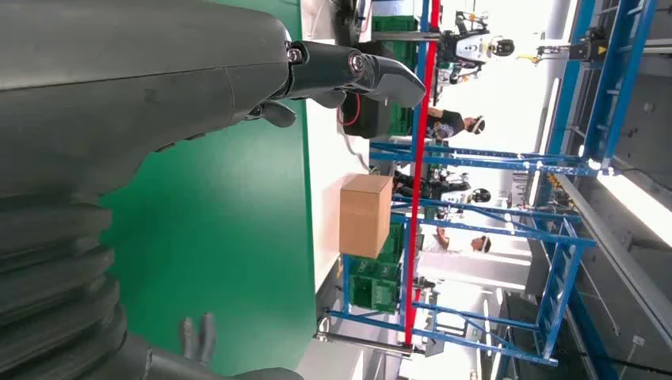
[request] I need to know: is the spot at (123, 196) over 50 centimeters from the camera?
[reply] No
